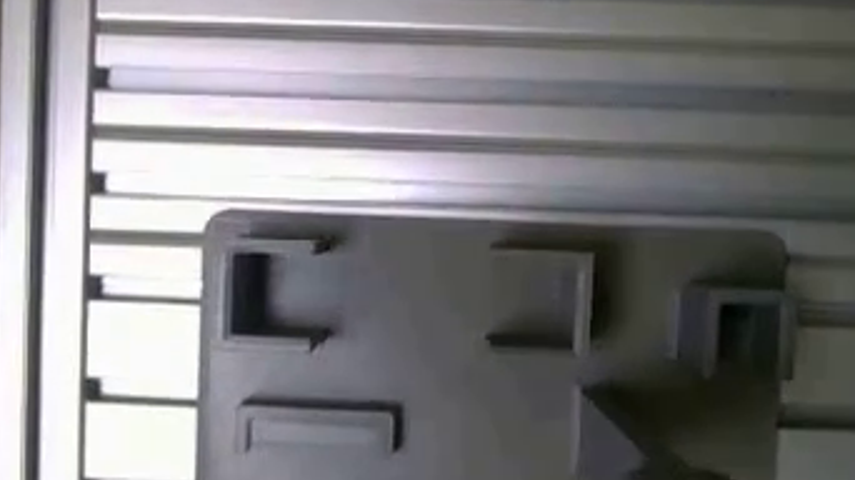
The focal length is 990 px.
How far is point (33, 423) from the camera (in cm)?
38.1
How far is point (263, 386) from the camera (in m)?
0.368
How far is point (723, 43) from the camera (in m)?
0.366
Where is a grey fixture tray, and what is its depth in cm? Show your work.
Position in the image: (436, 338)
Edge pixels: (204, 418), (776, 437)
Span in pixels = sqrt((776 - 204)**2 + (437 - 418)**2) = 572 px
True span ~ 21.4 cm
Distance = focal length * true span / span in pixels = 990 * 21.4 / 572 = 37.0 cm
